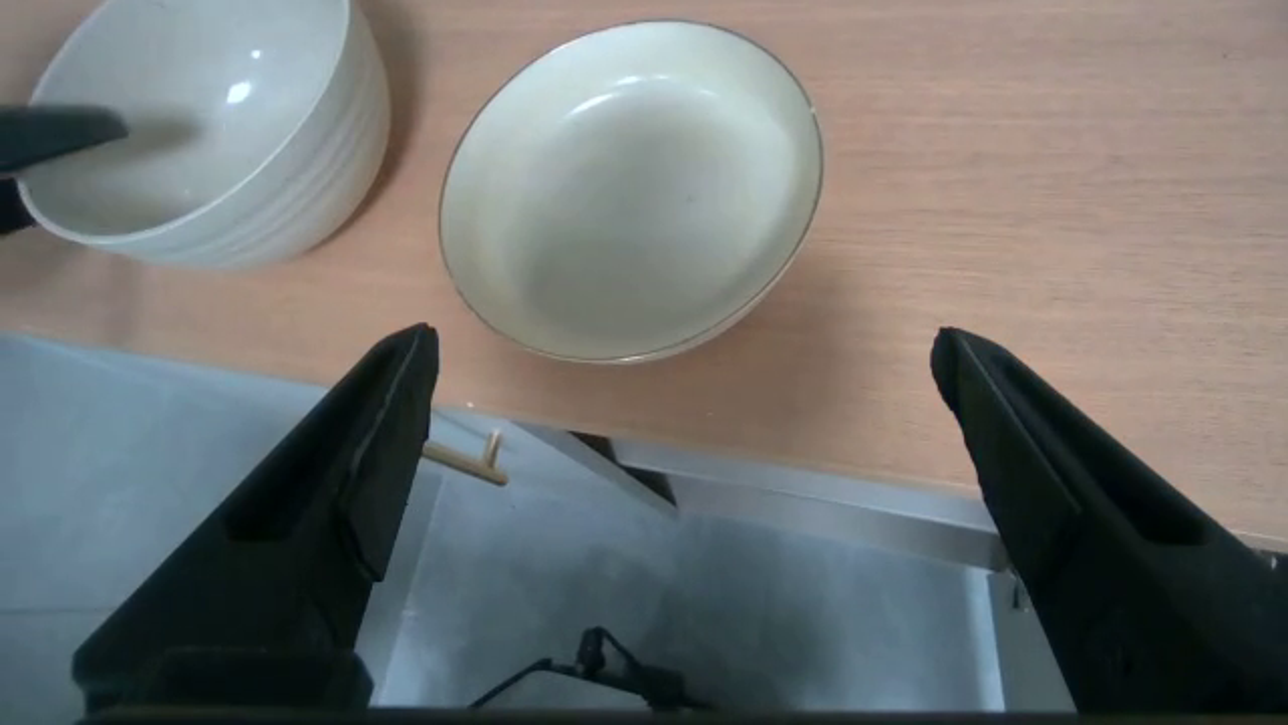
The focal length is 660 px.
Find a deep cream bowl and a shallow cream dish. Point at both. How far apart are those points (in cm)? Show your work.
Deep cream bowl: pixel (202, 121), depth ~ 31.1 cm
Shallow cream dish: pixel (634, 182), depth ~ 29.0 cm
Gap in the image plane ~ 21.0 cm
Depth gap = 31.1 - 29.0 = 2.1 cm
Straight-line distance = sqrt(gap in the image plane**2 + depth gap**2) = sqrt(21.0**2 + 2.1**2) = 21.1 cm
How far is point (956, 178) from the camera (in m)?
0.254
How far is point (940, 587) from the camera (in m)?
0.833
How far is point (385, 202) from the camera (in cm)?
32.3
